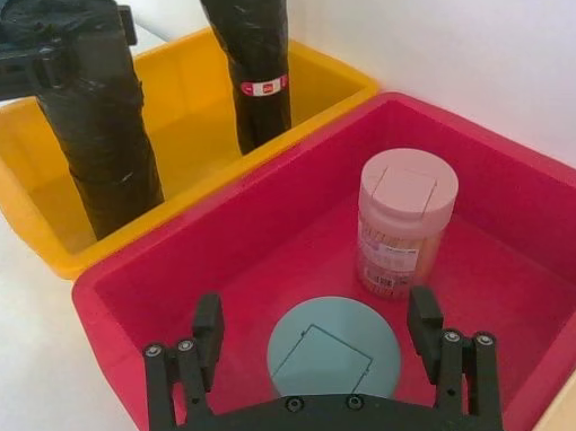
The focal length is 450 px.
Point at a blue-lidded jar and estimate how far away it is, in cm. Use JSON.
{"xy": [332, 355], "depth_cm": 15.9}
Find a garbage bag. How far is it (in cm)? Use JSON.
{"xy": [94, 124], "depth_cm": 21.9}
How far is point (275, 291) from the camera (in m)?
0.274
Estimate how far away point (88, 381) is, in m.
0.244
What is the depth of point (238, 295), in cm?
27.3
